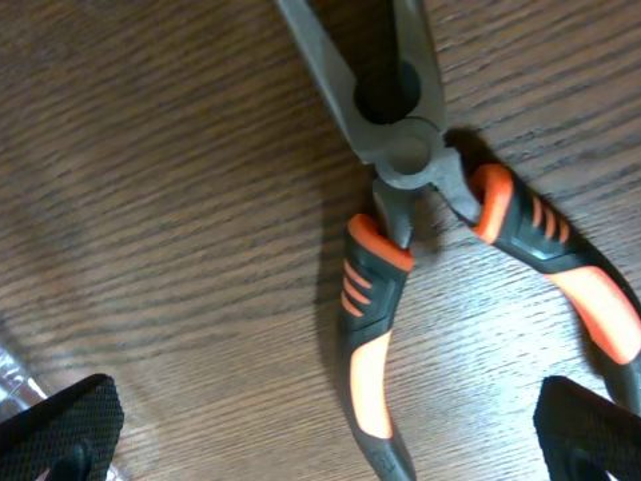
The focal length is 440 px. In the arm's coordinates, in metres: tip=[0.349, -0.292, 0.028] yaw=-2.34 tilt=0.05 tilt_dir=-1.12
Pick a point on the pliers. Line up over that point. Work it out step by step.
Pliers: at (514, 221)
Going straight down, the gripper lands at: (323, 310)
Gap right in the picture ≈ 0.043 m
Gap up in the picture ≈ 0.035 m
Picture right, in the arm's axes = (cos(yaw), sin(yaw)) = (cos(-2.34), sin(-2.34)) = (-0.696, -0.718)
Picture up, in the arm's axes = (-sin(yaw), cos(yaw)) = (0.718, -0.696)
Move = gap right × picture right + gap up × picture up = 0.043 × (-0.696, -0.718) + 0.035 × (0.718, -0.696) = (-0.005, -0.055) m
Goal = tip + move = (0.349, -0.292) + (-0.005, -0.055) = (0.344, -0.347) m
Length of the move = √((-0.005)² + (-0.055)²) = 0.055 m
Lined up before the move (within 0.02 m)? 0.055 ≥ 0.02, so no
